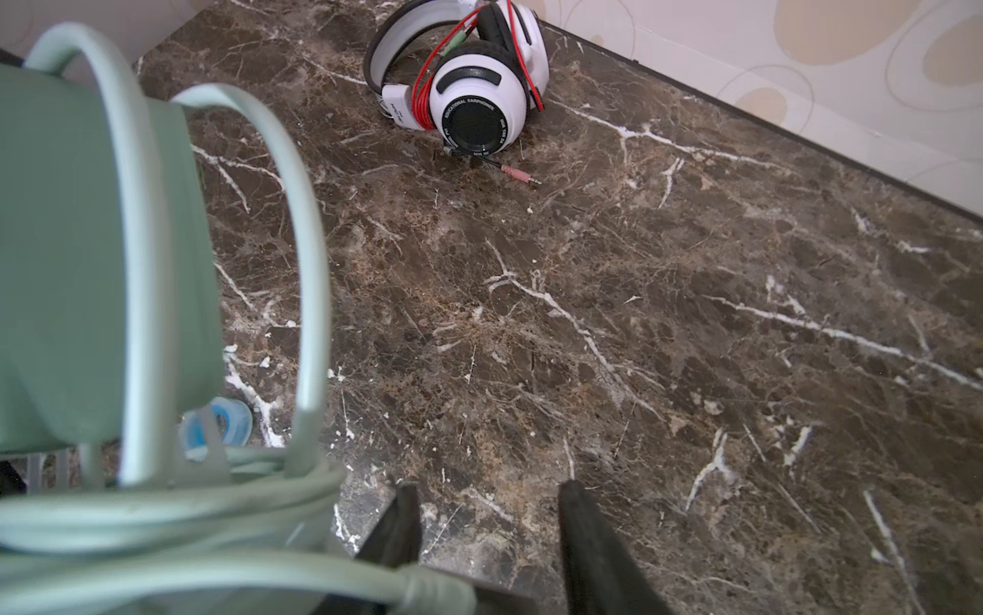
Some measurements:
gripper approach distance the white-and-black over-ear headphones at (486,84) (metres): 0.301
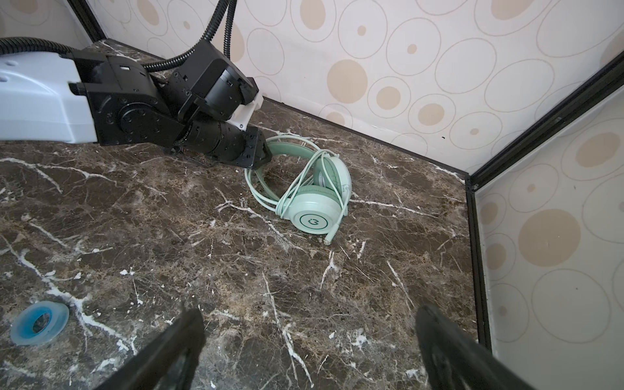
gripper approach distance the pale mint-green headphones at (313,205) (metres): 0.236
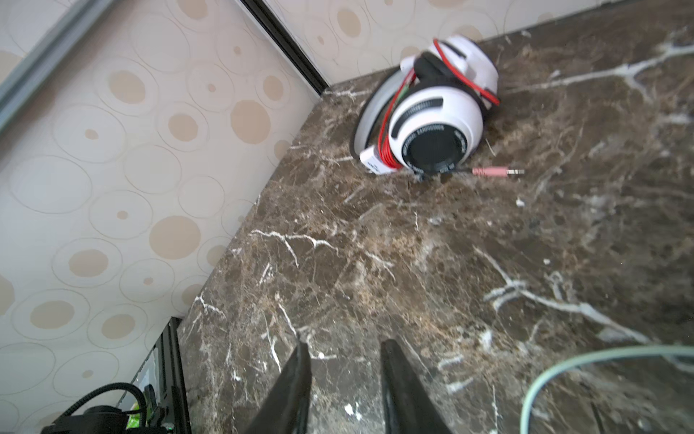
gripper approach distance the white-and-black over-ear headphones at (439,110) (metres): 0.187
